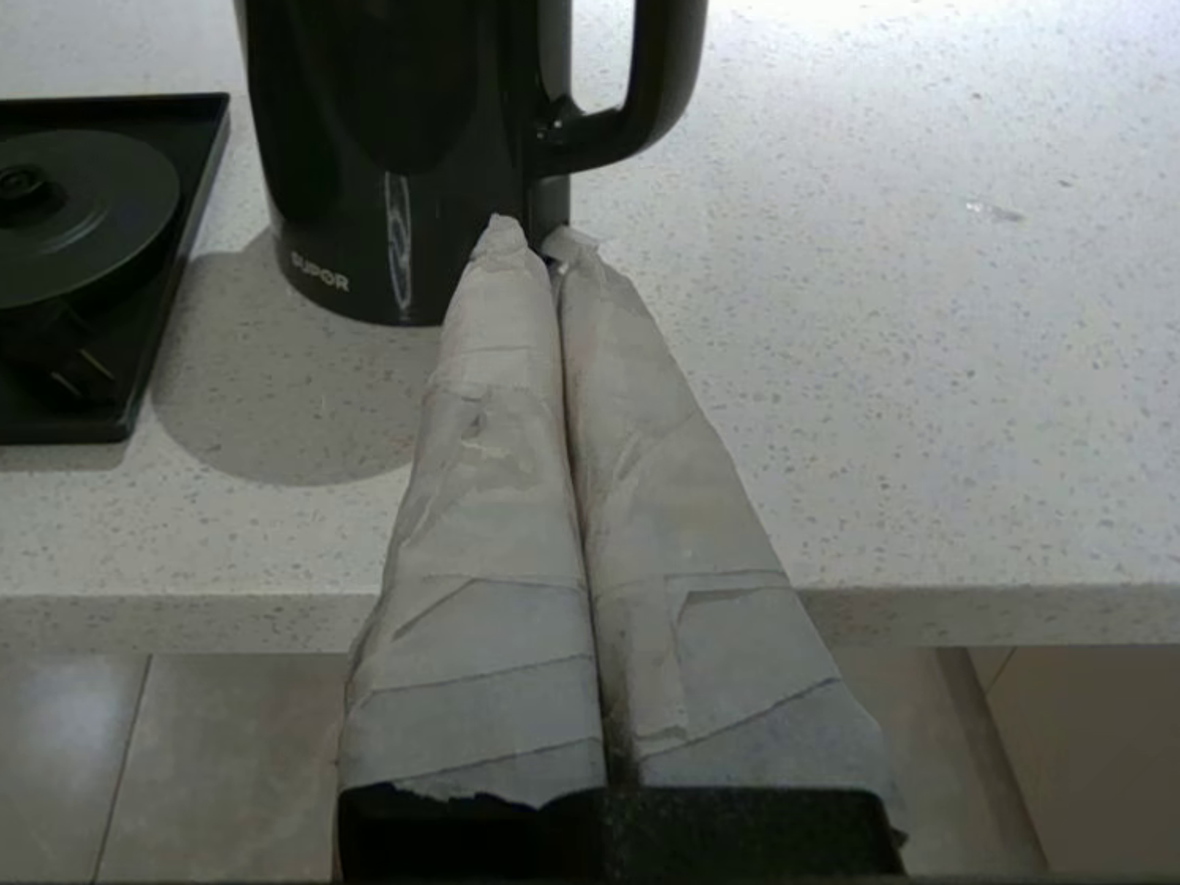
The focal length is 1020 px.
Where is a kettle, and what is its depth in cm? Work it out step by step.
Location: (384, 24)
Edge pixels: (245, 56), (697, 56)
Size in the image = 697 - 245 = 452 px
Actual size ≈ 16.3 cm
Depth = focal length * actual size / size in the image = 1020 * 16.3 / 452 = 36.8 cm
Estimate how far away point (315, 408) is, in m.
0.398
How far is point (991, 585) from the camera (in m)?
0.336
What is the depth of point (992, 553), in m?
0.344
